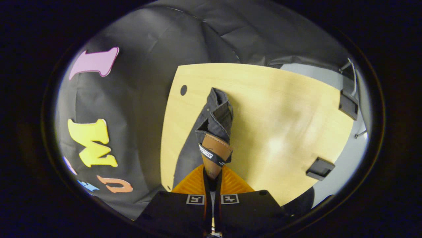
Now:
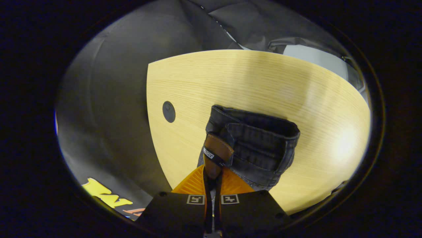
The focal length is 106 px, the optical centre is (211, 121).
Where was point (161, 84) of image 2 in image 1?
[183, 76]
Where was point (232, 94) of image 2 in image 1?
[210, 79]
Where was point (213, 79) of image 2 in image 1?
[205, 74]
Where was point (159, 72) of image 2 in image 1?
[183, 70]
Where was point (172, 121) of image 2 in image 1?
[183, 95]
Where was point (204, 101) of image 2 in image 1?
[200, 83]
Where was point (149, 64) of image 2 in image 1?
[178, 66]
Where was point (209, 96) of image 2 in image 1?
[202, 81]
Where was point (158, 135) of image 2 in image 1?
[171, 106]
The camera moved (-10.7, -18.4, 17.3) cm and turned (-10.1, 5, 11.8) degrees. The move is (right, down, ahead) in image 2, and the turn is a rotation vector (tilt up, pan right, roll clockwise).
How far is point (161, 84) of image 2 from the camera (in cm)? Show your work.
Match in image 1: (183, 76)
Lens distortion: too large to triangulate
Estimated depth ~ 23.6 cm
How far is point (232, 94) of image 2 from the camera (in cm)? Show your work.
Match in image 1: (210, 79)
Lens distortion: too large to triangulate
Estimated depth ~ 15.4 cm
